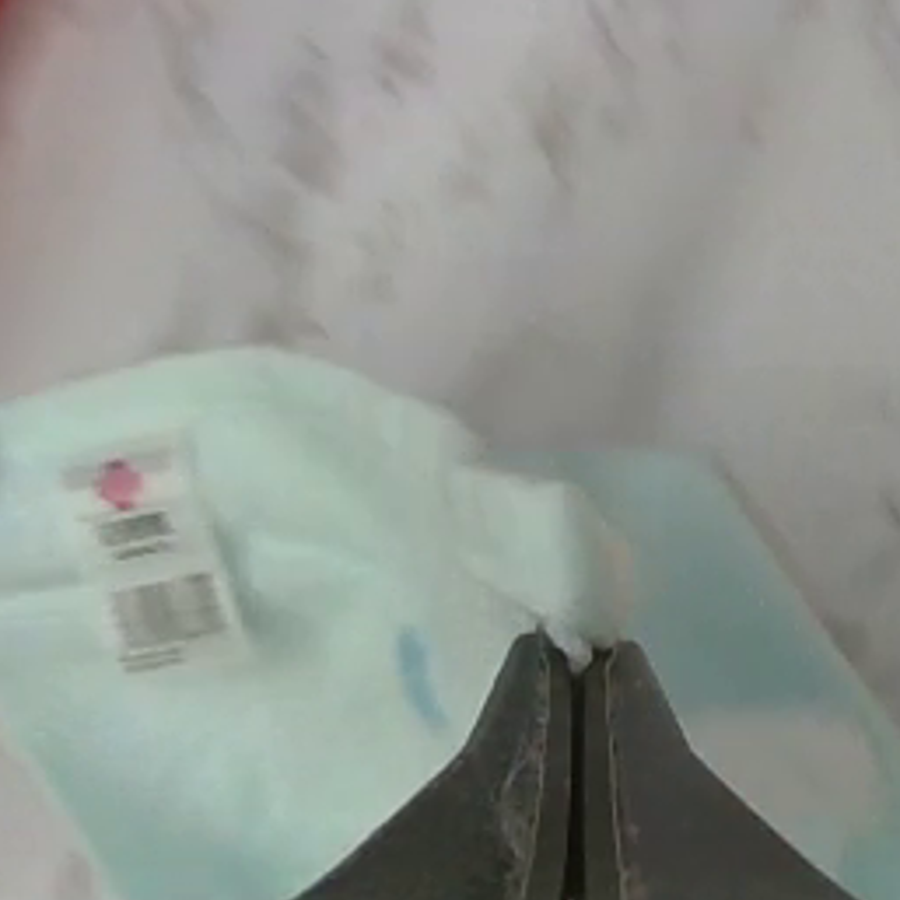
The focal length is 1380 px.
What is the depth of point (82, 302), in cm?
52.5
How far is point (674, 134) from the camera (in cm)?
45.4
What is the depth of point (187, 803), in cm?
27.4
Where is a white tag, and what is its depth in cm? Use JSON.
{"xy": [141, 523], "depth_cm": 25.7}
